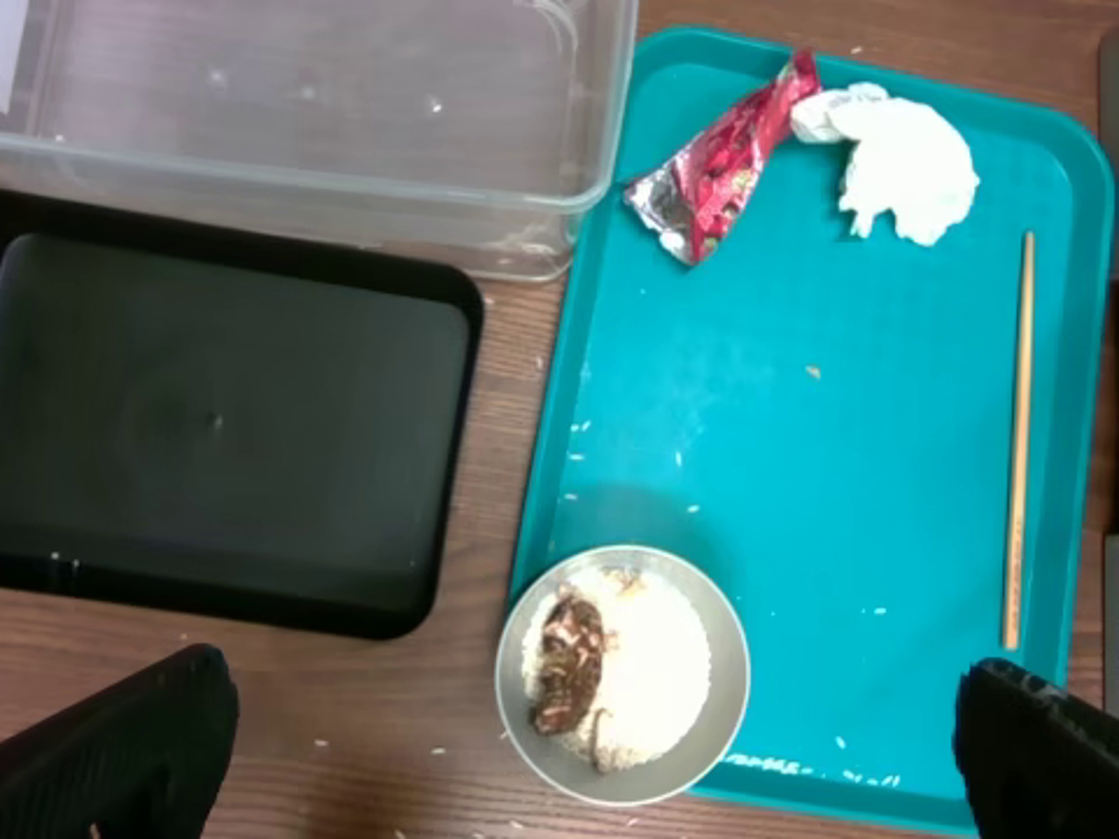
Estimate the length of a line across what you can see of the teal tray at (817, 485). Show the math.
True size ≈ 30.4 cm
Opposite edges: (551, 386), (1083, 485)
Size in the image = √((1083 - 551)² + (485 - 386)²) = 541 px
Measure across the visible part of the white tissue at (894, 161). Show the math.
True size ≈ 9.8 cm
Opposite edges: (851, 86), (938, 238)
Size in the image = √((938 - 851)² + (238 - 86)²) = 175 px
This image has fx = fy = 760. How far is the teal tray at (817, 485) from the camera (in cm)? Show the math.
Depth = focal length · true size / size in the image = 760 · 30.4 / 541 = 42.7 cm
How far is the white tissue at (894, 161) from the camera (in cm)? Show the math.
Depth = focal length · true size / size in the image = 760 · 9.8 / 175 = 42.6 cm
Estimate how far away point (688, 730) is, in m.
0.380
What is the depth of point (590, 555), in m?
0.372
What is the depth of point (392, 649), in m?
0.389
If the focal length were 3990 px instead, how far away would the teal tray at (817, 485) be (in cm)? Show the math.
Depth = focal length · true size / size in the image = 3990 · 30.4 / 541 = 224.2 cm
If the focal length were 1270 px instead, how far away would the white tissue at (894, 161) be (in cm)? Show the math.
Depth = focal length · true size / size in the image = 1270 · 9.8 / 175 = 71.1 cm
